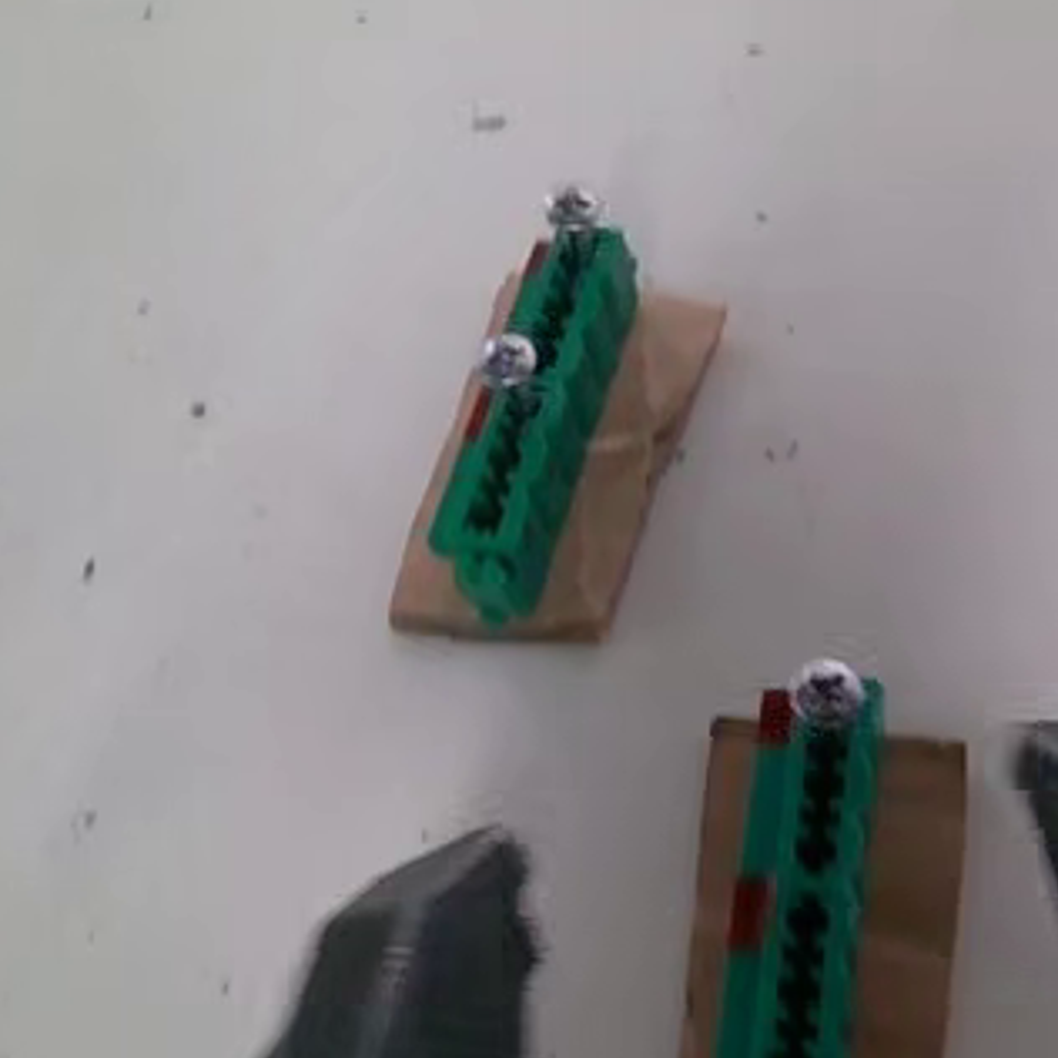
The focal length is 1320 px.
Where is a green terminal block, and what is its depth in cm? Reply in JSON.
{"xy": [815, 771], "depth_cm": 11.8}
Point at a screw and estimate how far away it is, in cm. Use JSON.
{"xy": [821, 688], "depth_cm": 12.0}
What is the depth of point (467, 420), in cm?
14.1
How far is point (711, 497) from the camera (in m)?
0.14
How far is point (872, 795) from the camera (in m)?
0.12
